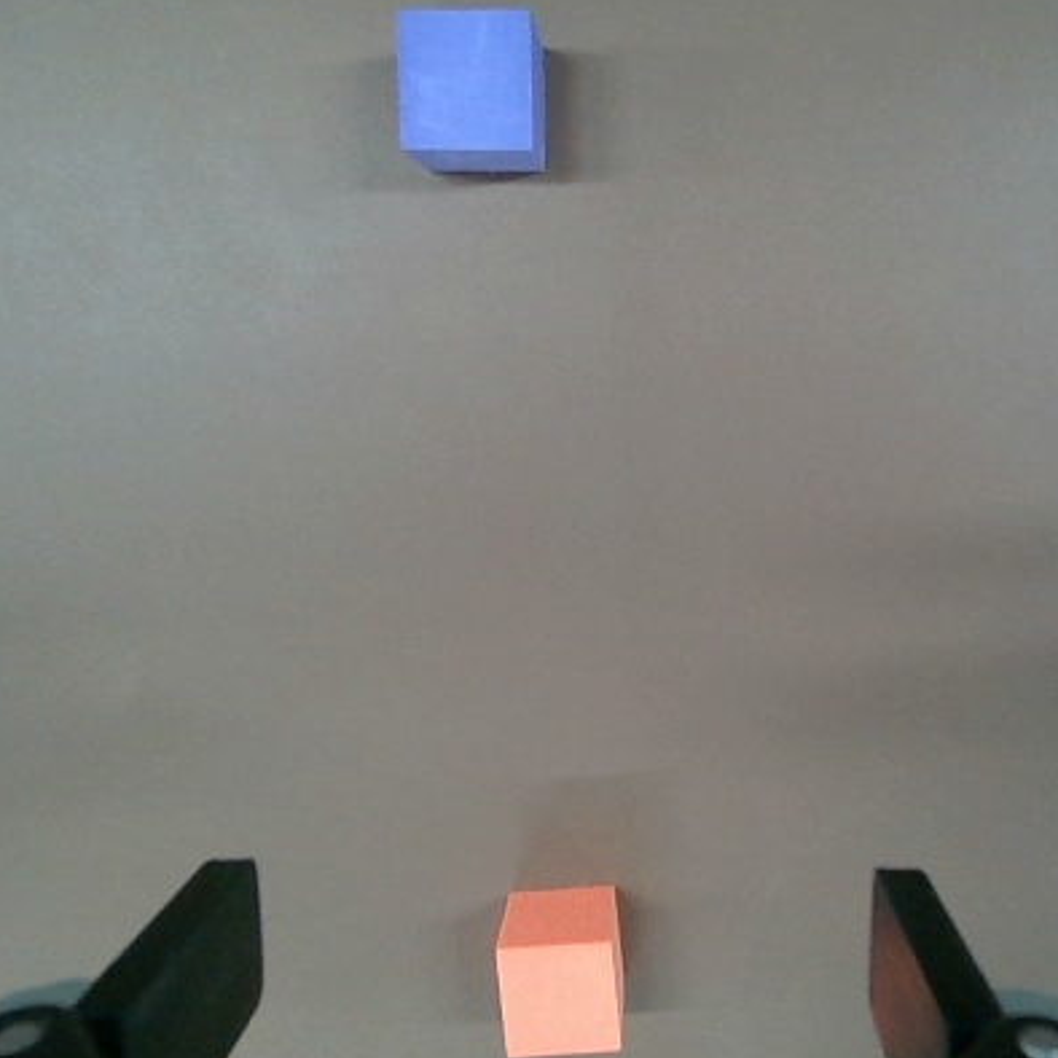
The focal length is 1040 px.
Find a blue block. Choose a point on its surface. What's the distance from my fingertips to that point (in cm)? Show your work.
Where the fingertips would meet: at (574, 887), depth ≈ 16.4 cm
Blue block: at (471, 68), depth ≈ 45.8 cm
Ahead = object depth - fingertip depth = 45.8 - 16.4 = 29.4 cm
Right of the fingertips ≈ -6.5 cm
Down from the fingertips ≈ -25.5 cm
Distance = sqrt(ahead^2 + right^2 + down^2) = sqrt(29.4^2 + (-6.5)^2 + (-25.5)^2) = 39.5 cm
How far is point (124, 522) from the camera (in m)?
0.549
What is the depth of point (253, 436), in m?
0.542
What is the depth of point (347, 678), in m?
0.565
